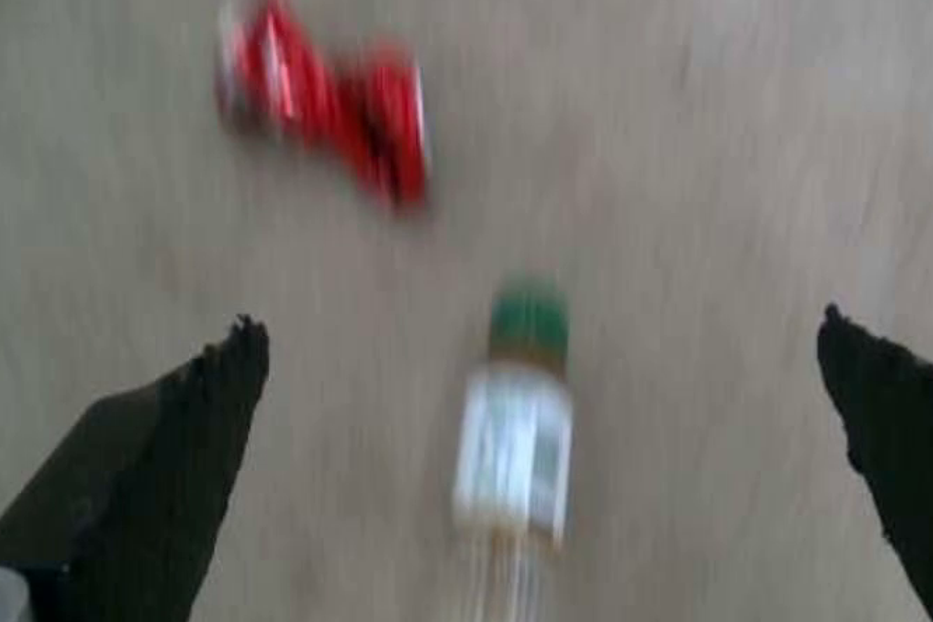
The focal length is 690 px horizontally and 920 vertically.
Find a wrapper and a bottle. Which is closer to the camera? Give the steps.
Wrapper: at (328, 98), depth ~ 34.3 cm
Bottle: at (512, 460), depth ~ 28.4 cm
Comparison: 28.4 < 34.3
Closer: bottle
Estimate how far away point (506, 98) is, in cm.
38.5
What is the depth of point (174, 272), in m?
0.339
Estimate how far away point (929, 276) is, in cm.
38.9
